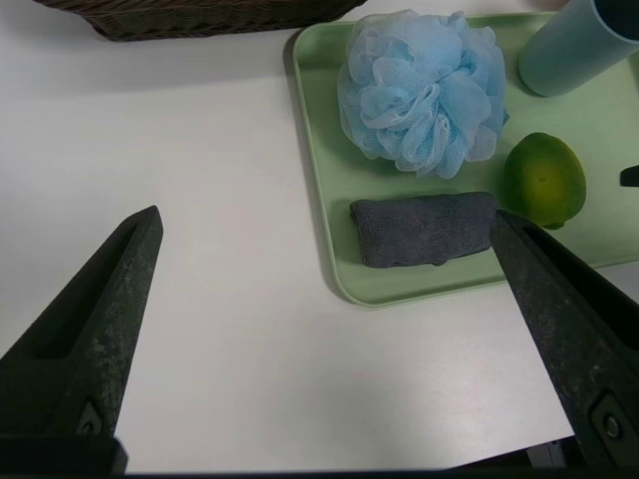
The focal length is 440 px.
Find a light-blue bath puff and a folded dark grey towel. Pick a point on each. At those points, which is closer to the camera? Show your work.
Light-blue bath puff: pixel (421, 91), depth ~ 31.5 cm
Folded dark grey towel: pixel (425, 228), depth ~ 34.8 cm
Compare the depths: 31.5 < 34.8
Closer: light-blue bath puff
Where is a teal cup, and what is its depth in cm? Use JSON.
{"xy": [591, 42], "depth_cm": 36.4}
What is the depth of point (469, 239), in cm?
35.7
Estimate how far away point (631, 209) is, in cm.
44.0
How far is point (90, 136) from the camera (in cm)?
37.6
